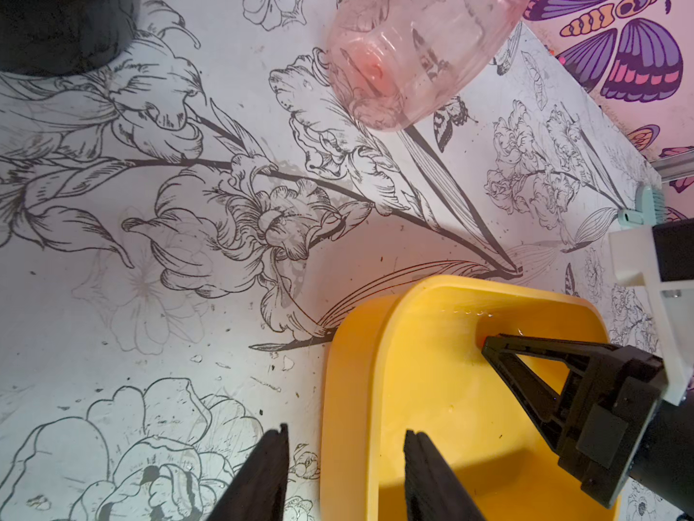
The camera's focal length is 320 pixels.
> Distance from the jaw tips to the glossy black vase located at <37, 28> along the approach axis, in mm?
78 mm
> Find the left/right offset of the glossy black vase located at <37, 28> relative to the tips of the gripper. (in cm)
left: 11.2 cm
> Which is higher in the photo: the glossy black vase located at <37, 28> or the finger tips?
the glossy black vase located at <37, 28>
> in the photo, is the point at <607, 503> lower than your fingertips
yes
